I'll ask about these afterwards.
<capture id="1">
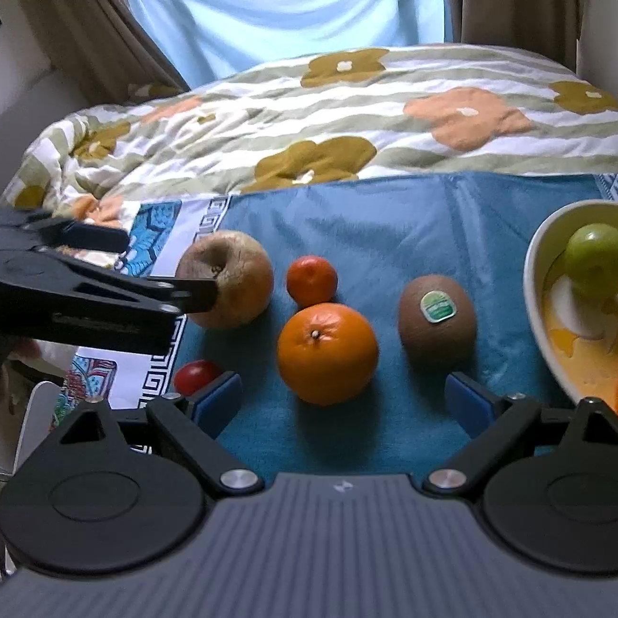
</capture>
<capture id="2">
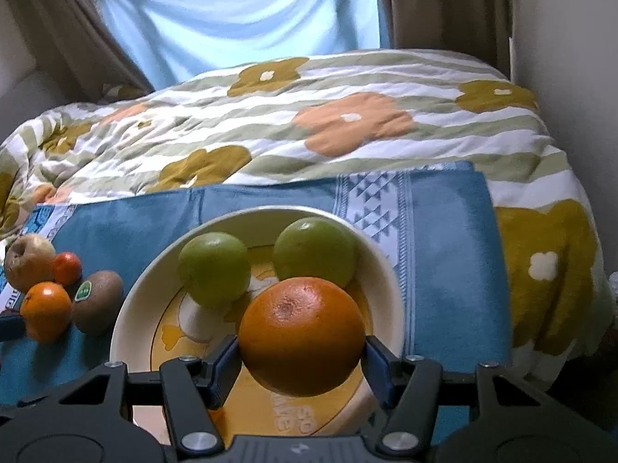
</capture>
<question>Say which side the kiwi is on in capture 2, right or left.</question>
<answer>left</answer>
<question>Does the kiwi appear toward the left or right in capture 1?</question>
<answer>right</answer>
